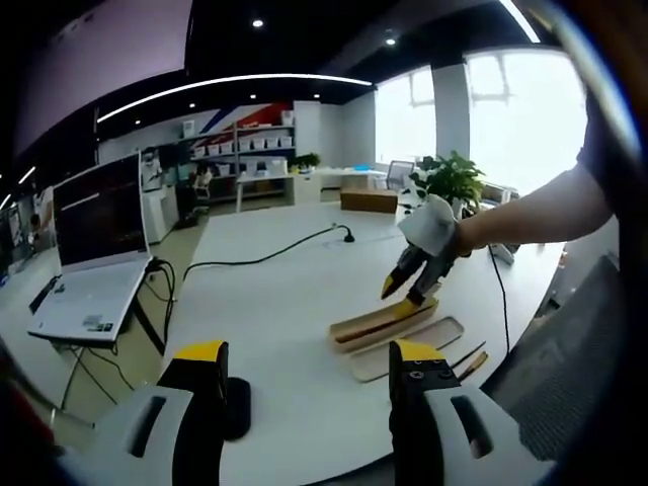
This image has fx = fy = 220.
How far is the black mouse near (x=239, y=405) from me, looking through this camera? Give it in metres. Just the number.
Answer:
0.211
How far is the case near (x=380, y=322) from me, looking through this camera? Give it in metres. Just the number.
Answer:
0.367
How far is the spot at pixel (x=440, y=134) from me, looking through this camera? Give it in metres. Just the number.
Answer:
2.690
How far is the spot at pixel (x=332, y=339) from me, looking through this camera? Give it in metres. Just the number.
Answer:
0.345
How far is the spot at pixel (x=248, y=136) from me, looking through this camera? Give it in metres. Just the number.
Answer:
5.275
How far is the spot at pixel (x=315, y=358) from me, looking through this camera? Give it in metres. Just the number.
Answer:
0.309
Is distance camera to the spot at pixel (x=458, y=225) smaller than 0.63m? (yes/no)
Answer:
Yes
